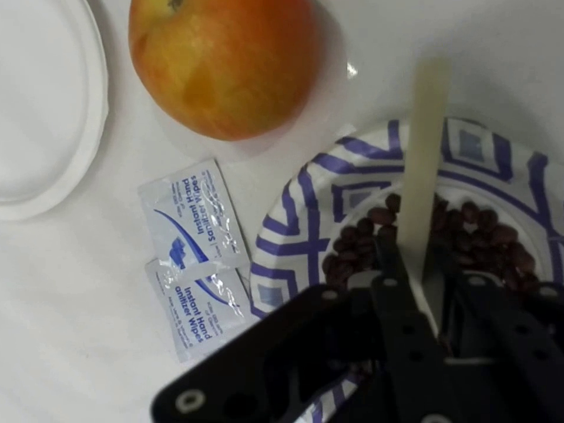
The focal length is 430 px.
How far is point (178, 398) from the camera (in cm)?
8.4
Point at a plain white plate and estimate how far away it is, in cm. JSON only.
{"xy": [19, 100], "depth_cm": 23.7}
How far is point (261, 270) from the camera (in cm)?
18.8
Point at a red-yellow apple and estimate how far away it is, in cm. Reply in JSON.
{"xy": [224, 65], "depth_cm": 14.7}
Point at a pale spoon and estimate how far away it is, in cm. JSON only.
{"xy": [427, 135], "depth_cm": 14.8}
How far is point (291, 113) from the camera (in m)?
0.180
